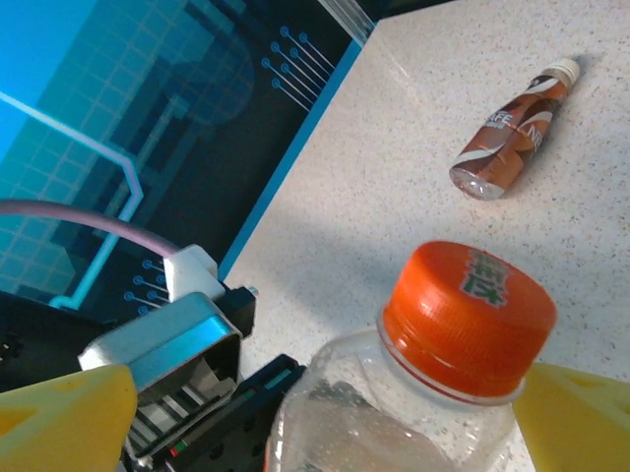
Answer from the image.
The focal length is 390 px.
Query: In the camera's view, shifting the gripper which way, left or right, would widen the sideways gap to the white cap @ (565, 64)?
(A) left
(B) right
Result: A
Query: Which side of the image, right or left, is farther from the orange cap @ (467, 319)?
(A) right
(B) left
Result: B
Query: If a tool sweeps the orange cap @ (467, 319) rightward in the camera image, does the orange cap @ (467, 319) get closer to the white cap @ (565, 64)?
(A) no
(B) yes
Result: B
Query: Is `depth(the white cap @ (565, 64)) - depth(the orange cap @ (467, 319))` negative or positive?
(A) negative
(B) positive
Result: B
